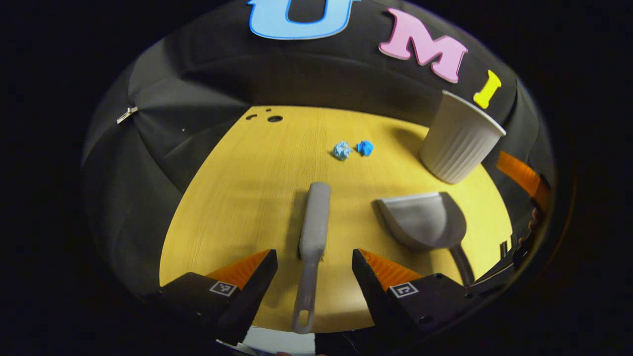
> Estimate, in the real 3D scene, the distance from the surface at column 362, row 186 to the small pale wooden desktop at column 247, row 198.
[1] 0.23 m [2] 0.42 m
1
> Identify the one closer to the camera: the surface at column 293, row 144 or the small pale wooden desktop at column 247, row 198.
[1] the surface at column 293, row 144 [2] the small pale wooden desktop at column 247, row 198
2
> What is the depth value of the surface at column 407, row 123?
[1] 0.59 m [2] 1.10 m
1
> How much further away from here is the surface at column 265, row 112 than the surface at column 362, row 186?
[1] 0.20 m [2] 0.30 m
1
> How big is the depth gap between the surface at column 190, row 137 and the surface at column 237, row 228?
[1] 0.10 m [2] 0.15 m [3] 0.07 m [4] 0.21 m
4
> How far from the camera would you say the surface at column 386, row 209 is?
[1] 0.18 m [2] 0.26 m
2
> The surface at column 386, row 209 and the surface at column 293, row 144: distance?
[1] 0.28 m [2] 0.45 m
1
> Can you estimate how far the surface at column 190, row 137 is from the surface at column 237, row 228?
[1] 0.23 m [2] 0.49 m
2
